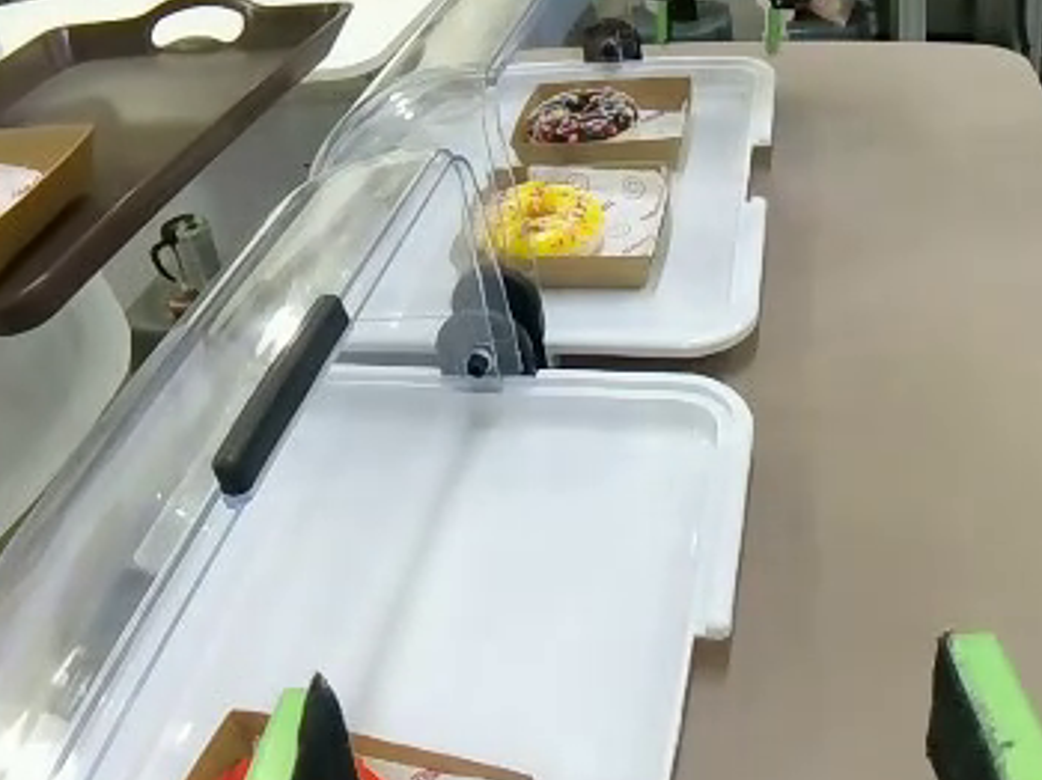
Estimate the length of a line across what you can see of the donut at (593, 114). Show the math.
True size ≈ 8.6 cm
Opposite edges: (533, 119), (637, 111)
Size in the image = √((637 - 533)² + (119 - 111)²) = 104 px
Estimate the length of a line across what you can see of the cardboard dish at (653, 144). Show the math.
True size ≈ 14.7 cm
Opposite edges: (519, 122), (686, 122)
Size in the image = 686 - 519 = 167 px
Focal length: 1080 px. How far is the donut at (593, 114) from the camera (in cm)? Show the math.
Distance from the camera = focal length · true size / size in the image = 1080 · 8.6 / 104 = 89.3 cm
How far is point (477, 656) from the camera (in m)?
0.491
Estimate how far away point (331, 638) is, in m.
0.509
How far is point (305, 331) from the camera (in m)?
0.370
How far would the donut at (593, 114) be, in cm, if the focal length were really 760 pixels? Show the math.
Distance from the camera = focal length · true size / size in the image = 760 · 8.6 / 104 = 62.8 cm
